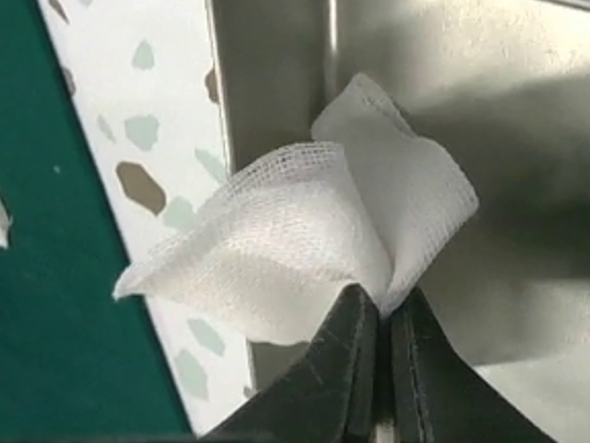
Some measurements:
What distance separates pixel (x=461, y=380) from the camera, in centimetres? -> approx. 9.7 centimetres
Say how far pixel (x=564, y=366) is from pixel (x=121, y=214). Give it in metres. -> approx. 0.144 metres
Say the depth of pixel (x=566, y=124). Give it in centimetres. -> approx. 12.4 centimetres
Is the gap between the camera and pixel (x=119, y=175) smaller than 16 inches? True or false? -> true
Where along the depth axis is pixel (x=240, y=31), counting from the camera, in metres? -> approx. 0.132 metres
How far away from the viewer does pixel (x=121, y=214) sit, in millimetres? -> approx. 247 millimetres
